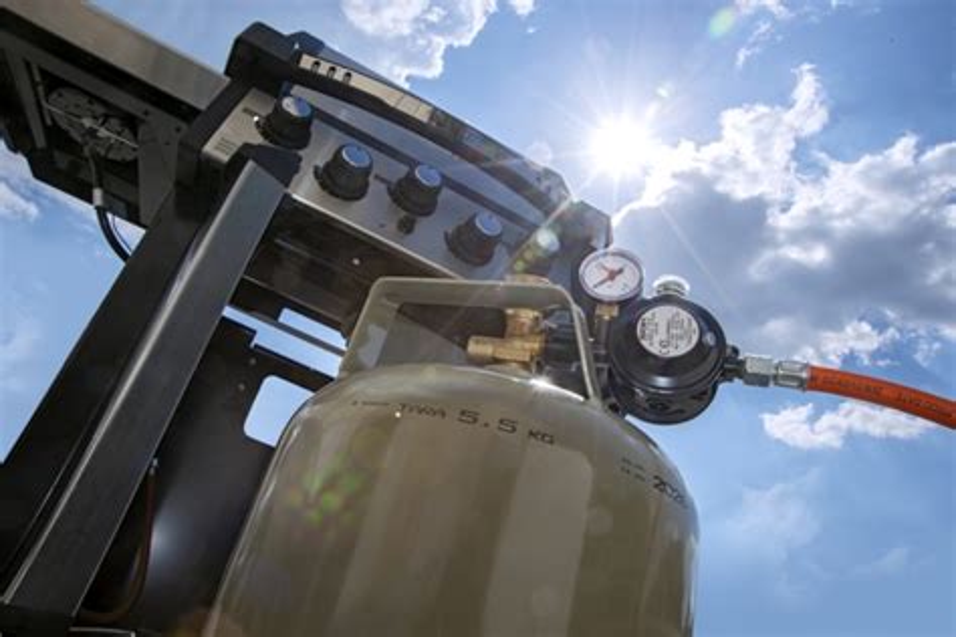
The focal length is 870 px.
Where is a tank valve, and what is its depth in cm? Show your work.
Location: (515, 335)
Opposite edges: (491, 363), (547, 281)
Size in pixels = sqrt((547 - 491)^2 + (363 - 281)^2) = 99 px
True size: about 6.2 cm
Distance = focal length * true size / size in pixels = 870 * 6.2 / 99 = 54.5 cm
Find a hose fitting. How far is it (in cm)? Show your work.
Location: (773, 371)
Opposite edges: (741, 367), (809, 375)
Size in pixels = sqrt((809 - 741)^2 + (375 - 367)^2) = 68 px
True size: about 4.5 cm
Distance = focal length * true size / size in pixels = 870 * 4.5 / 68 = 57.6 cm
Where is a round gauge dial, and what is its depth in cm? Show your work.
Location: (612, 275)
Opposite edges: (579, 273), (642, 279)
Size in pixels = sqrt((642 - 579)^2 + (279 - 273)^2) = 63 px
True size: about 4.5 cm
Distance = focal length * true size / size in pixels = 870 * 4.5 / 63 = 62.1 cm
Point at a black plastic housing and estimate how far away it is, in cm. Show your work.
Location: (664, 373)
Opposite edges: (640, 418), (696, 305)
Size in pixels = sqrt((696 - 640)^2 + (418 - 305)^2) = 126 px
True size: about 8.3 cm
Distance = focal length * true size / size in pixels = 870 * 8.3 / 126 = 57.3 cm
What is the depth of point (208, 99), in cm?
59.0
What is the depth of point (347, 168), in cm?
57.0
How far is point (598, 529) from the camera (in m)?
0.39
